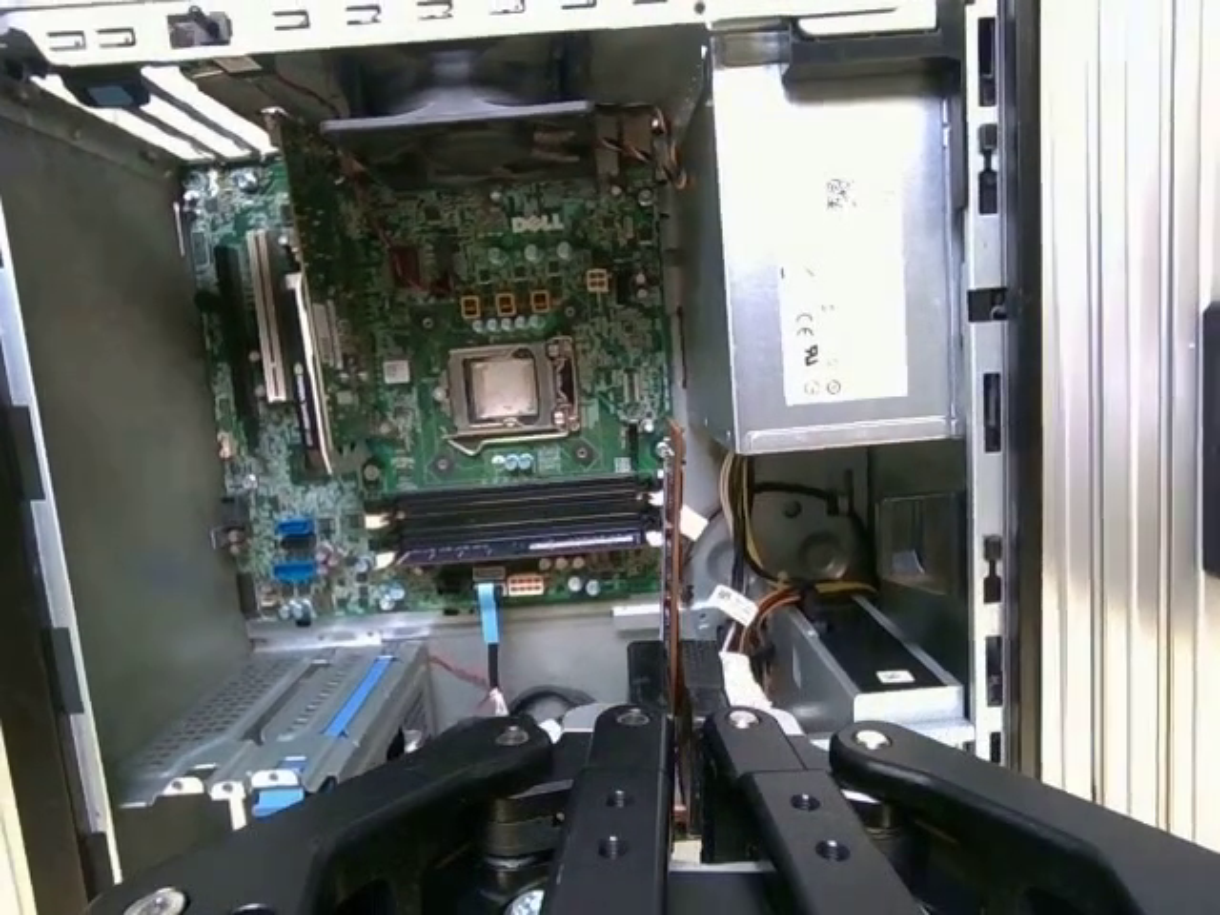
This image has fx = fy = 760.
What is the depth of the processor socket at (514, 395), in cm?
39.8
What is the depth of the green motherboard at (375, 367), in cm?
40.3
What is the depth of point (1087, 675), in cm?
44.1
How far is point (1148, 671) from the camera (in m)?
0.438
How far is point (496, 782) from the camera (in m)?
0.105
